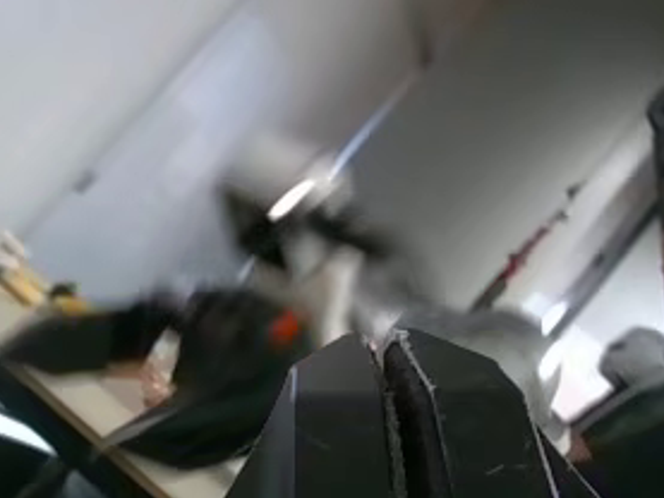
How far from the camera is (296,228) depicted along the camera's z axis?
329 millimetres

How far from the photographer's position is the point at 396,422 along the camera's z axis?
0.256 ft

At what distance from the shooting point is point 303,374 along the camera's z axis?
79mm

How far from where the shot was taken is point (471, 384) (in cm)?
7.7

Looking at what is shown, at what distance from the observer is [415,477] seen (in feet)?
0.226
